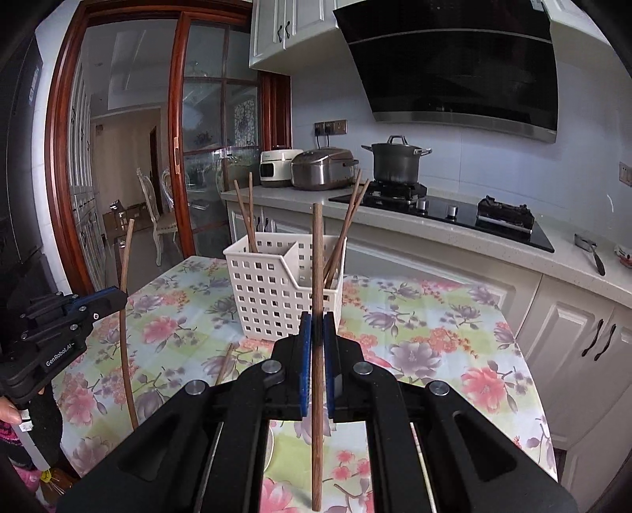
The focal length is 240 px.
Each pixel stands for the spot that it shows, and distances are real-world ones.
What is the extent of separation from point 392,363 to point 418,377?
1.71 inches

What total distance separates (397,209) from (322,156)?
0.52 meters

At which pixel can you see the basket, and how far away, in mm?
(281, 292), 304 mm

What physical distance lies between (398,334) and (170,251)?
313.0 centimetres

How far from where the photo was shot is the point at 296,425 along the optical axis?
0.739 feet

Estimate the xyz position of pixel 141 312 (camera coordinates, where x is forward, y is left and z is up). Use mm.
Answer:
(404, 369, -108)

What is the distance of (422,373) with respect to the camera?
0.28 m

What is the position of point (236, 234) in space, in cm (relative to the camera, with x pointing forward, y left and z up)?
(139.5, 48.7, 15.7)

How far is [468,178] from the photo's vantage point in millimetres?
944

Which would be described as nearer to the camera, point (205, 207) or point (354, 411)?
point (354, 411)

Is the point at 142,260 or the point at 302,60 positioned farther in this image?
the point at 142,260

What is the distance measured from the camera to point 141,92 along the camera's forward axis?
280.9cm

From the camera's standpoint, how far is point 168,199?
2.94 m

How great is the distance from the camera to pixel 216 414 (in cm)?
6.1

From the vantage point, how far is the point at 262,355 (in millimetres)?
329

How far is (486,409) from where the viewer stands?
0.681 feet

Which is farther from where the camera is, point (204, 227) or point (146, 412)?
point (204, 227)

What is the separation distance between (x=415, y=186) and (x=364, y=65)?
63.2 cm
